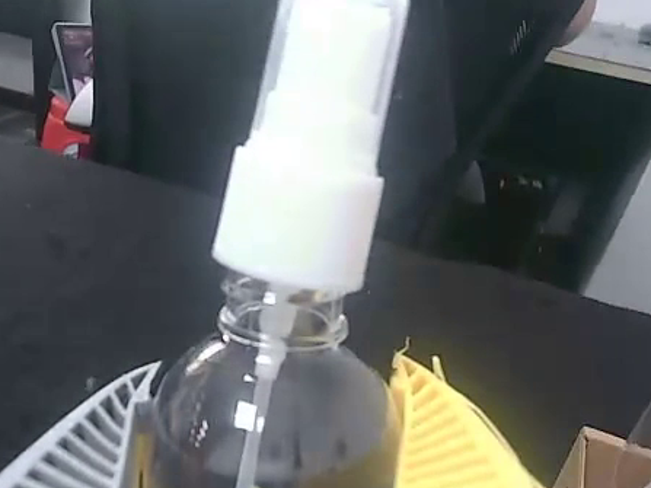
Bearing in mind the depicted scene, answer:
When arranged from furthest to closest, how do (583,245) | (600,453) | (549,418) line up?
1. (583,245)
2. (549,418)
3. (600,453)

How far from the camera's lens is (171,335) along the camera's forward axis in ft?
1.198

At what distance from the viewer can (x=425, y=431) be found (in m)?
0.106

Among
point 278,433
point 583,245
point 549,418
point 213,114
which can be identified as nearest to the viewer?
point 278,433

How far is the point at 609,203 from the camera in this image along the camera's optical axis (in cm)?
165.3

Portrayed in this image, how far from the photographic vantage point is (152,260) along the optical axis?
0.425 m

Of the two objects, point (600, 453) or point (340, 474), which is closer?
point (340, 474)

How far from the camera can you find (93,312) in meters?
0.368

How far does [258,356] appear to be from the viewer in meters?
0.102

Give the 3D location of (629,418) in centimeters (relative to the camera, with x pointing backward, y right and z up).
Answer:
(-38.8, 16.9, -9.8)

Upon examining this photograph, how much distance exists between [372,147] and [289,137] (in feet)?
0.044

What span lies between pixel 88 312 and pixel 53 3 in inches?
79.36

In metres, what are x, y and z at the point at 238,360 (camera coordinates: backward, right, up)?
(-0.102, -0.014, -0.018)

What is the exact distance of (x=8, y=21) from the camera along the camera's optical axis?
6.771ft

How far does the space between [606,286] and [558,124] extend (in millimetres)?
446

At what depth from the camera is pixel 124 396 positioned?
108mm

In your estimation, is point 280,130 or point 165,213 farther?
point 165,213

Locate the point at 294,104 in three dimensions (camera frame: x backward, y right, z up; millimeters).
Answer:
(-99, -5, 21)

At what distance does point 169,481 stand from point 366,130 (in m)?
0.061

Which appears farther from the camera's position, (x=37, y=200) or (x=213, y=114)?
(x=213, y=114)

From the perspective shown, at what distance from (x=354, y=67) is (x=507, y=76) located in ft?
1.973

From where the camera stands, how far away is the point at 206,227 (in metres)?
0.477

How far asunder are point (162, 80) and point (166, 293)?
1.208ft
